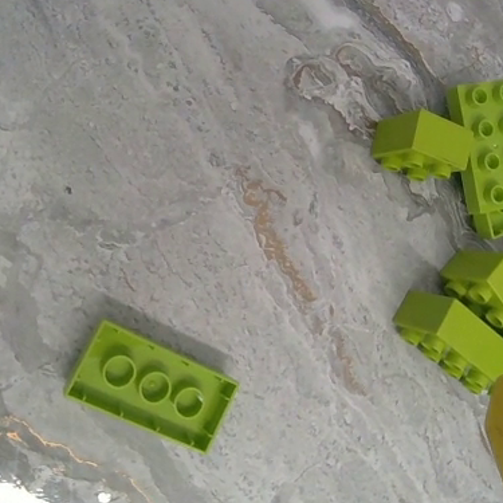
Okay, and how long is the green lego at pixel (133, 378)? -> approx. 2.5 in
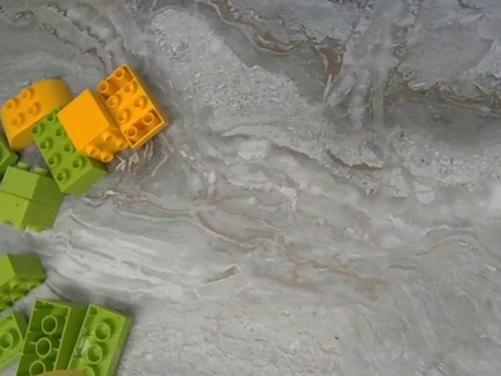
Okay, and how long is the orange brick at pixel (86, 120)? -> approx. 2.0 in
